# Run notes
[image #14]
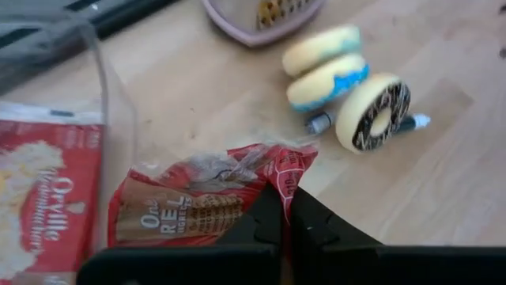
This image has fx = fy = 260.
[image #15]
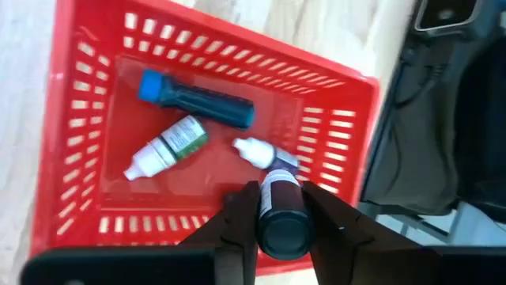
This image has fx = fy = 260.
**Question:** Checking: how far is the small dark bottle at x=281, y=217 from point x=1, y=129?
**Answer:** Approximately 5 inches.

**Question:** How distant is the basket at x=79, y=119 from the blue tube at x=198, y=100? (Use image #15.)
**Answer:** Approximately 2 inches.

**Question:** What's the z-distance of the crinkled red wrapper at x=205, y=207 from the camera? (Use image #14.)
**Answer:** It's roughly 4 inches from the lens.

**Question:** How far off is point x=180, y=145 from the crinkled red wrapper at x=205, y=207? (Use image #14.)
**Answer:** Around 7 inches.

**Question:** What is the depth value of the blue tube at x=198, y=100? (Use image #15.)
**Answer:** Maybe 5 inches.

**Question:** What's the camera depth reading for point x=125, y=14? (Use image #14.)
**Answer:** Maybe 12 inches.

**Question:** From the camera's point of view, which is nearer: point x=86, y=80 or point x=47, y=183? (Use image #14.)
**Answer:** The nearer one is point x=47, y=183.

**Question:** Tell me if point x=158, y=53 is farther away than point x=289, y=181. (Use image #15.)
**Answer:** Yes.

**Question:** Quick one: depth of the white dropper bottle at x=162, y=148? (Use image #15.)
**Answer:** Somewhere near 5 inches.

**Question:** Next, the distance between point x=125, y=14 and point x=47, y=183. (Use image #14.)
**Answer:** I get 8 inches.

